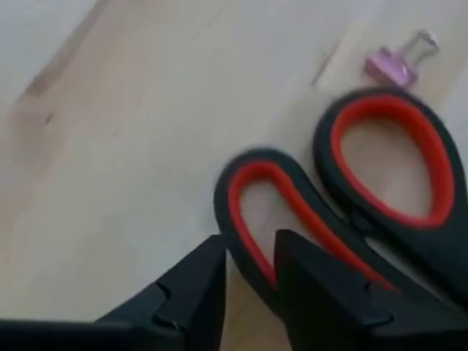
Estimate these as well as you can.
Input: If the goal is to get the pink binder clip nearer the photo's vertical midline, should I tap its right or left side?
A. left B. right
Output: B.
Input: Reading the photo as a north-up map, which of the pink binder clip or the scissors would you reach first when walking in from its northern edge?
A. the scissors B. the pink binder clip
Output: B.
